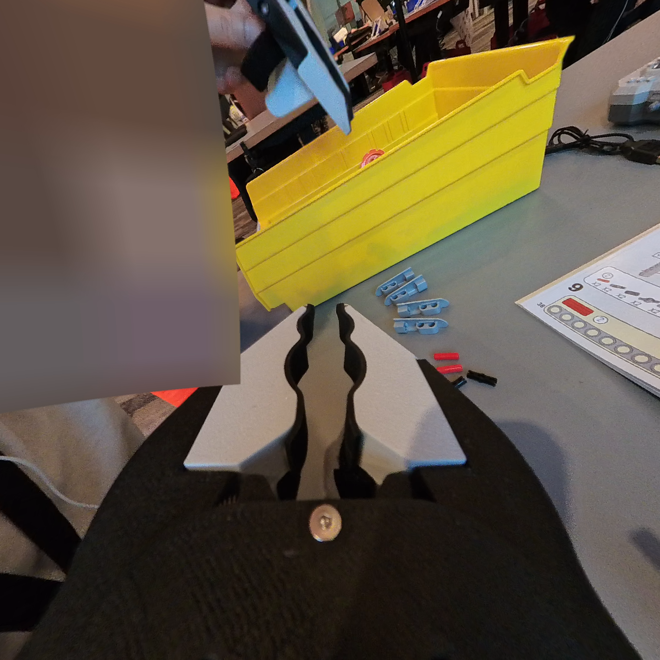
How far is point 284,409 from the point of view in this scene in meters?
0.077

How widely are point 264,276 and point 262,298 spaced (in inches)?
1.06

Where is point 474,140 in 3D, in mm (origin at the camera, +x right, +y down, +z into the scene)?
(112, -147, 215)

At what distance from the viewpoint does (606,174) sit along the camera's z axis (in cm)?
23.1

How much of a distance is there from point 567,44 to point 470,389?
0.778 ft

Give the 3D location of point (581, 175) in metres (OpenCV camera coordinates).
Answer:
(0.222, -0.136, 0.244)

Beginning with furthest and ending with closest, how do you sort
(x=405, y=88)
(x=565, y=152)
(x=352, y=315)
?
(x=405, y=88), (x=565, y=152), (x=352, y=315)

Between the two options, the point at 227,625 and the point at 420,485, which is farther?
the point at 420,485

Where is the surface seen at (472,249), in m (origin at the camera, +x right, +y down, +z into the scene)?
(0.128, -0.072, 0.248)

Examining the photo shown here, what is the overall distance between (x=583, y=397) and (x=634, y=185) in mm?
191

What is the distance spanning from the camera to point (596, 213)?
8.28 inches

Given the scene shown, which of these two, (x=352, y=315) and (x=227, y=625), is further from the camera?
(x=352, y=315)

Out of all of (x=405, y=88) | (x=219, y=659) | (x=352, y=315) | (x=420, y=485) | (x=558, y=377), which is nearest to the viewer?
(x=219, y=659)

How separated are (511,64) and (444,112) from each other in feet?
0.421

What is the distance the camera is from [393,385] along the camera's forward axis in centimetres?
8.5

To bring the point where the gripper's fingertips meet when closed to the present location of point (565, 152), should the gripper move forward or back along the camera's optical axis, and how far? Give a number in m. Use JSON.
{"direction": "forward", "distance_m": 0.122}

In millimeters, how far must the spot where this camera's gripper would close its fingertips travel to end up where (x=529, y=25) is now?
3113

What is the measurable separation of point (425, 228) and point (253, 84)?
19.3cm

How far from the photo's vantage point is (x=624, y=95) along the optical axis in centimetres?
24.1

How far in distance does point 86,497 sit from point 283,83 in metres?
0.365

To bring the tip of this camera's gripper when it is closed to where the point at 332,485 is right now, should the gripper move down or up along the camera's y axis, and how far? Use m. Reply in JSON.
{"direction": "down", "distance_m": 0.109}

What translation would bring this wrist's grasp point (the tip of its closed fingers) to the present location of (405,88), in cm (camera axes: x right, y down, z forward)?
(9.5, -28.9, 19.3)

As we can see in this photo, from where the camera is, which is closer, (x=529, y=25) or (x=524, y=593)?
(x=524, y=593)

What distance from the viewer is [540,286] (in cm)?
19.3

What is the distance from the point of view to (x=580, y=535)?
113 mm

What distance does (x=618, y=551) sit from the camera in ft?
0.346

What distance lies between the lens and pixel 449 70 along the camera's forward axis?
30.8 centimetres
